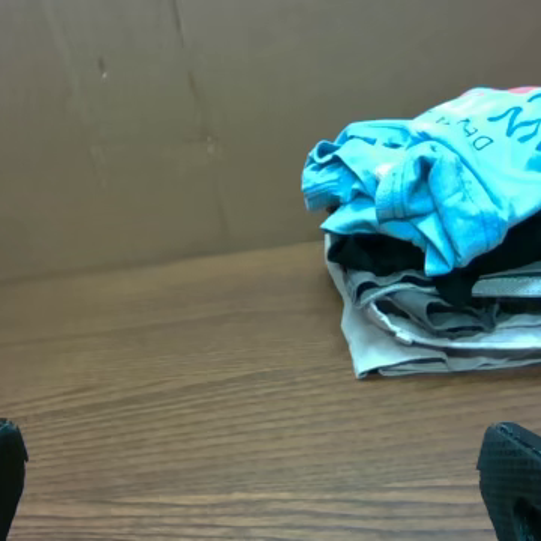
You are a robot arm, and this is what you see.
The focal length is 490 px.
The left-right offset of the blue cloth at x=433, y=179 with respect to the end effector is 120 millimetres to the right.
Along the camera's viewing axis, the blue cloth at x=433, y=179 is 326 millimetres out.
